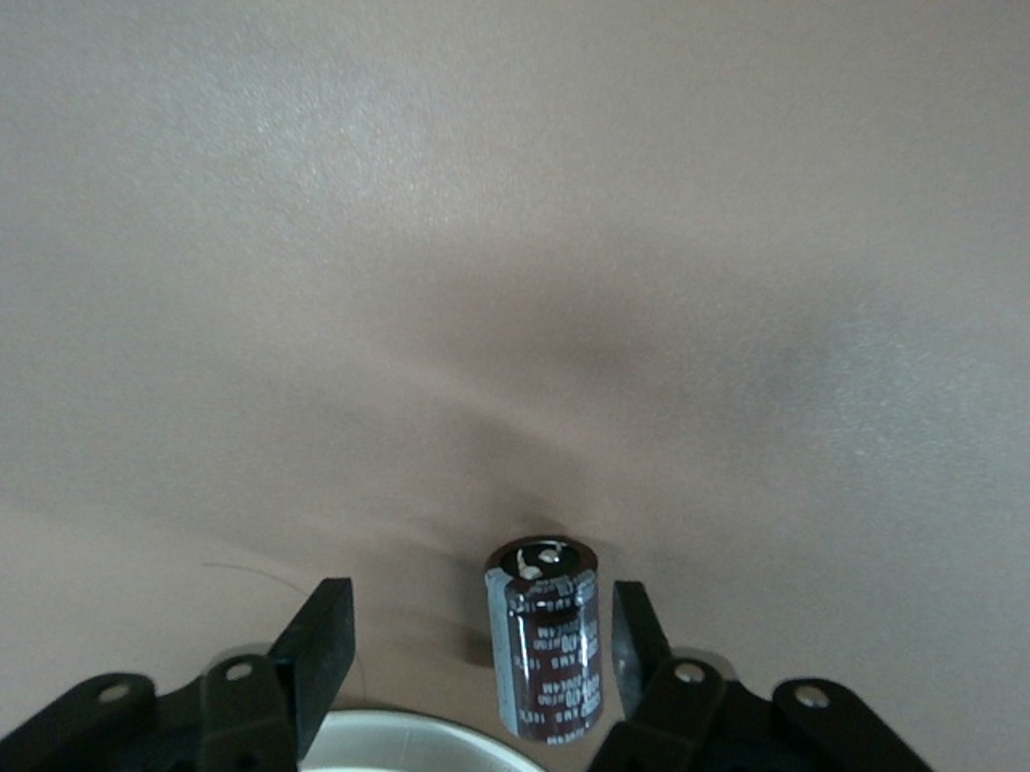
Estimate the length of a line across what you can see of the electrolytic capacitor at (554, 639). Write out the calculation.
True span ≈ 2.8 cm
Edge pixels: (493, 643), (599, 637)
Span in pixels = √((599 − 493)² + (643 − 637)²) = 106 px
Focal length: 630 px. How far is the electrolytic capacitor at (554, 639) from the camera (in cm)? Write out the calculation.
Depth = focal length × true span ÷ span in pixels = 630 × 2.8 ÷ 106 = 16.6 cm
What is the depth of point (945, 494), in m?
0.175
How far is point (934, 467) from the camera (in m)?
0.173
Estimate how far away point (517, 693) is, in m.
0.162
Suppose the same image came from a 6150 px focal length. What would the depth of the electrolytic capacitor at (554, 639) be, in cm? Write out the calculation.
Depth = focal length × true span ÷ span in pixels = 6150 × 2.8 ÷ 106 = 162.5 cm
